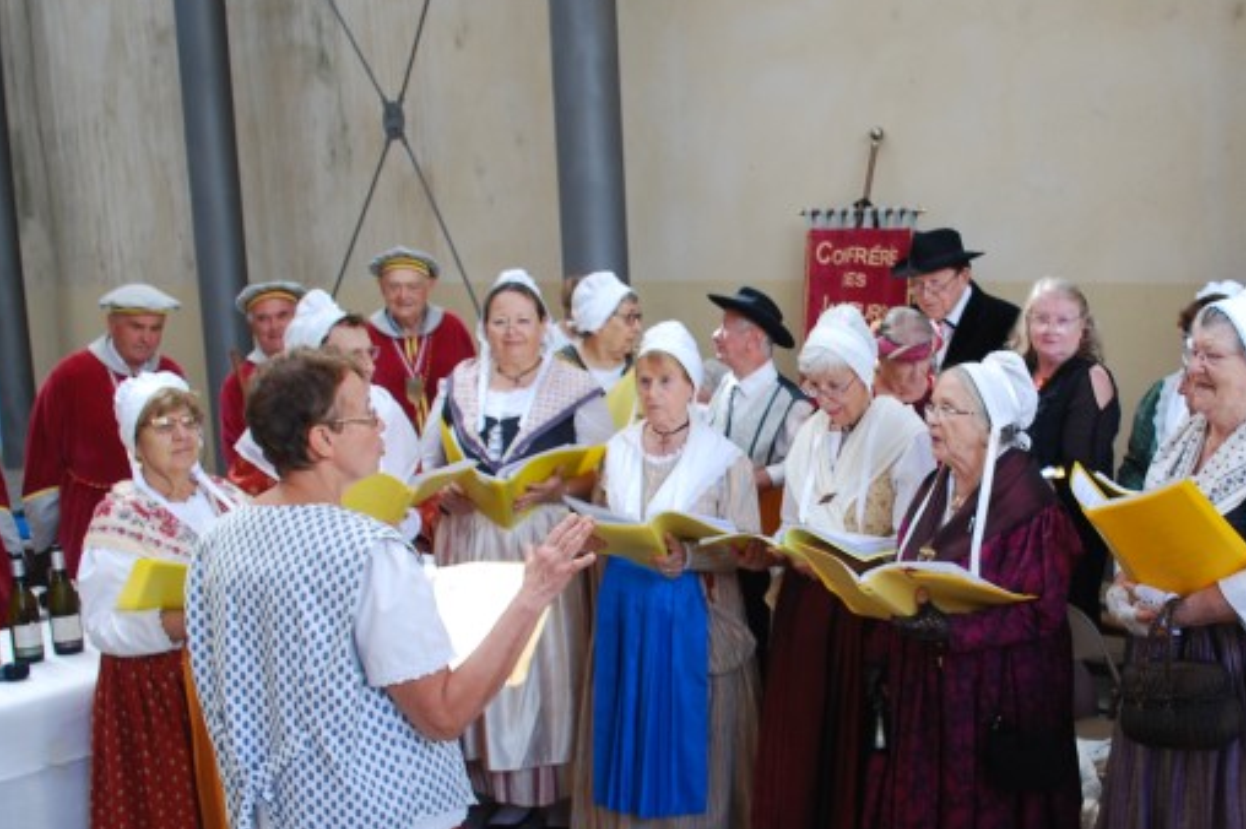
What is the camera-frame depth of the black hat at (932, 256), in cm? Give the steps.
Opposite edges: (892, 270), (984, 252)
True size across the line of sight: about 29.7 cm
Size in the image = sqrt((984 - 892)^2 + (270 - 252)^2) = 94 px
Focal length: about 1470 px
Depth = focal length * true size / size in the image = 1470 * 29.7 / 94 = 464.5 cm
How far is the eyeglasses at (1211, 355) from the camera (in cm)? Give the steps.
Opposite edges: (1182, 358), (1245, 358)
True size across the line of sight: about 13.1 cm
Size in the image = 1245 - 1182 = 63 px
Depth = focal length * true size / size in the image = 1470 * 13.1 / 63 = 305.7 cm
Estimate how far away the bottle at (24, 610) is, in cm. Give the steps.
Opposite edges: (15, 556), (32, 664)
True size across the line of sight: about 30.4 cm
Size in the image = sqrt((32 - 15)^2 + (664 - 556)^2) = 109 px
Depth = focal length * true size / size in the image = 1470 * 30.4 / 109 = 410.0 cm
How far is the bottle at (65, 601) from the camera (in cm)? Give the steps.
Opposite edges: (54, 547), (69, 655)
True size across the line of sight: about 30.7 cm
Size in the image = sqrt((69 - 54)^2 + (655 - 547)^2) = 109 px
Depth = focal length * true size / size in the image = 1470 * 30.7 / 109 = 414.0 cm
